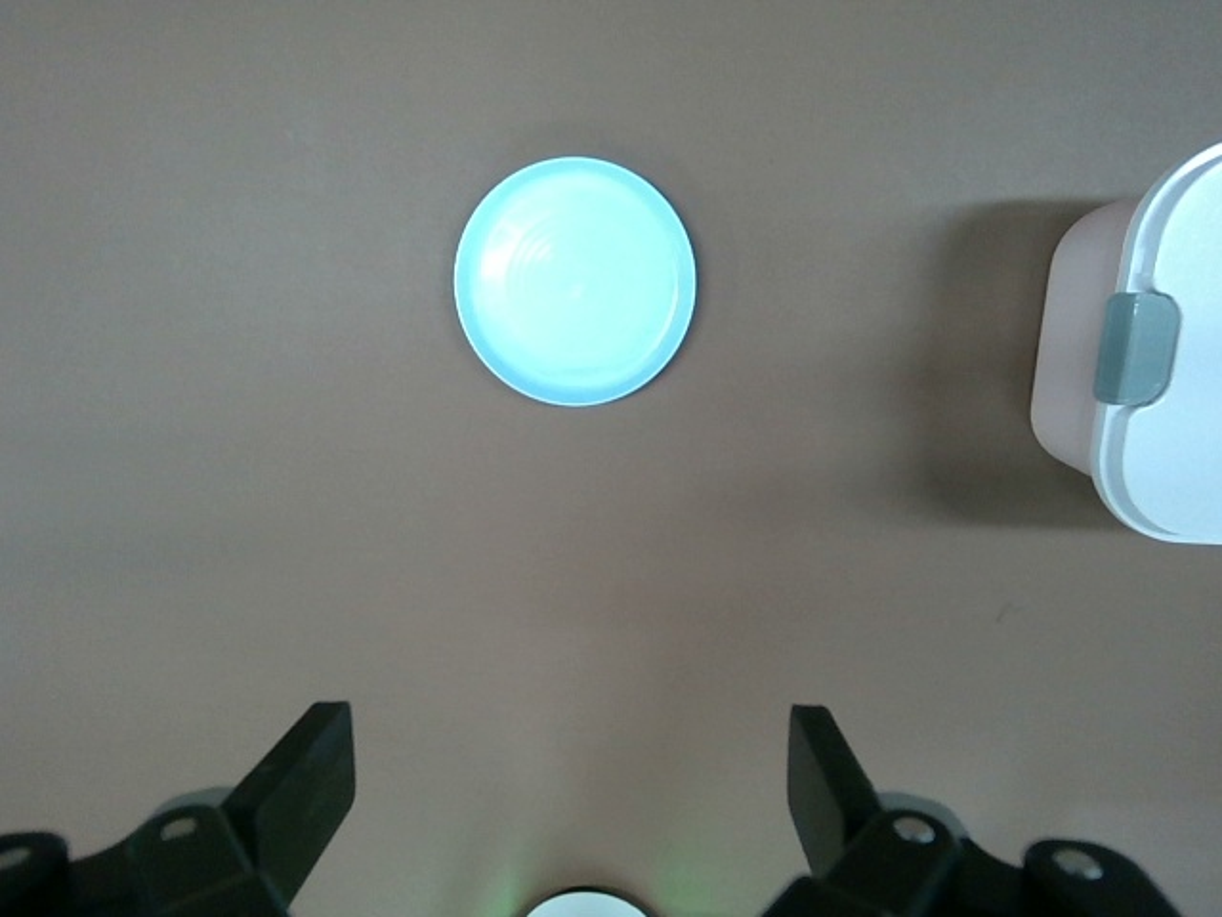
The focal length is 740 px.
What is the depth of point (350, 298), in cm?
59.2
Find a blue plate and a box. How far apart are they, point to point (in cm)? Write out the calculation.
Blue plate: at (575, 283), depth ≈ 57.7 cm
Box: at (1146, 383), depth ≈ 43.1 cm
Gap in the image plane ≈ 35.6 cm
Depth gap = 57.7 − 43.1 = 14.6 cm
Total distance = √(gap in the image plane² + depth gap²) = √(35.6² + 14.6²) = 38.5 cm
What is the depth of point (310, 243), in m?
0.583
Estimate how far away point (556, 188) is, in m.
0.558
